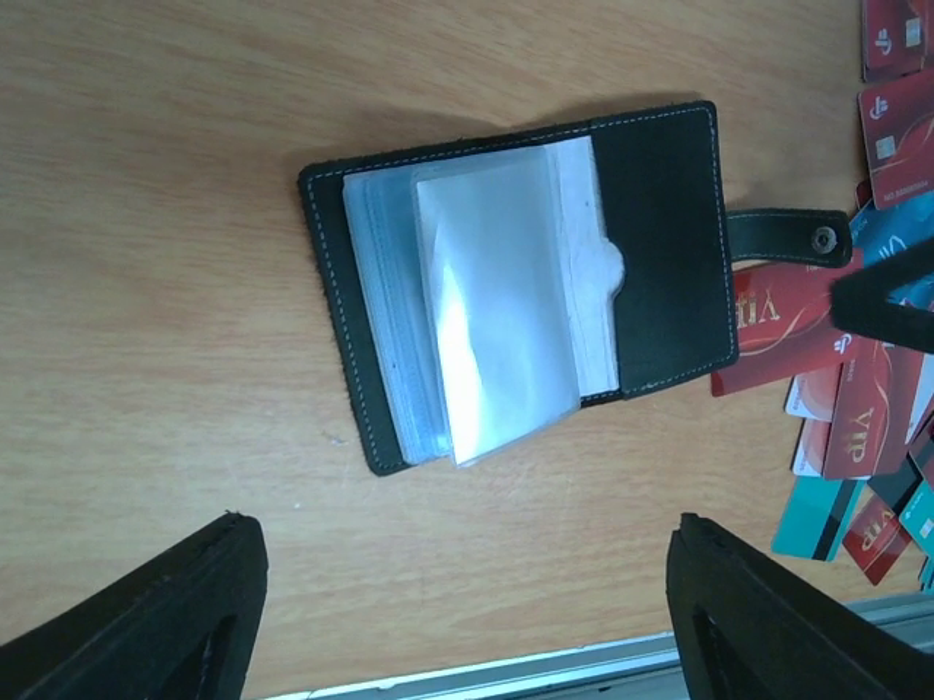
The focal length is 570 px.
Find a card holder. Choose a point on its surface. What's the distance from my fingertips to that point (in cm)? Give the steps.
Where the fingertips would meet: at (466, 548), depth ≈ 9.5 cm
Card holder: at (653, 166), depth ≈ 20.7 cm
Forward = object depth - fingertip depth = 20.7 - 9.5 = 11.2 cm
Right of the fingertips ≈ 6.9 cm
Down from the fingertips ≈ -9.9 cm
Total distance = sqrt(forward^2 + right^2 + down^2) = sqrt(11.2^2 + 6.9^2 + (-9.9)^2) = 16.5 cm
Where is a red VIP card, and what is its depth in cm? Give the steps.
Pixel: (896, 110)
Edges: (896, 80), (896, 203)
Apparent span = 203 - 80 = 123 px
Actual span ≈ 5.4 cm
Depth = focal length * actual span / apparent span = 570 * 5.4 / 123 = 25.0 cm
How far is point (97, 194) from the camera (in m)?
0.153
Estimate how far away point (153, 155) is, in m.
0.156
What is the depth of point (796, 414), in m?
0.275
